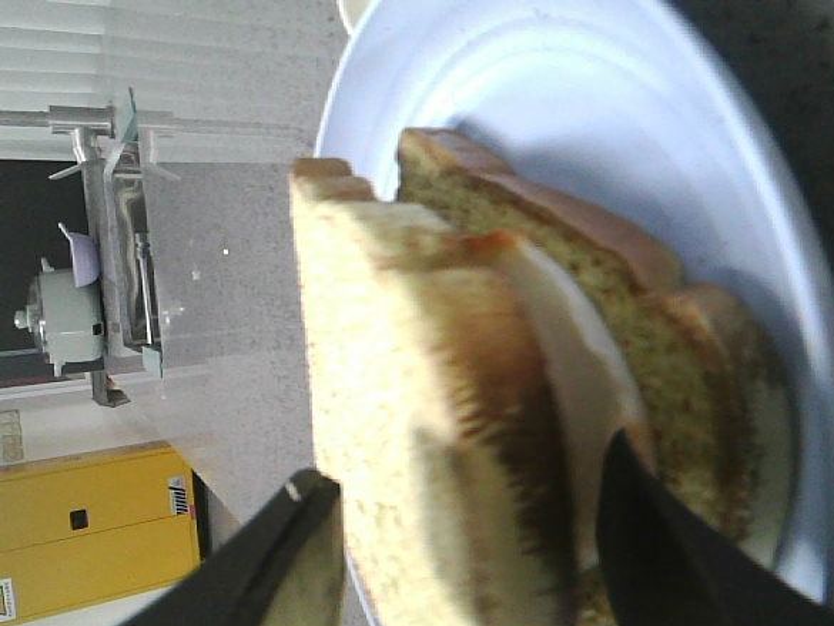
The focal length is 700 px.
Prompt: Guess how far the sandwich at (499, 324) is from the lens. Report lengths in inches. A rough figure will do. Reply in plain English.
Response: 5 in from the camera.

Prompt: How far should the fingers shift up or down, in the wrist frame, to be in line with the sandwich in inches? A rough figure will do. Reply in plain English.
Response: Jog 1 in up.

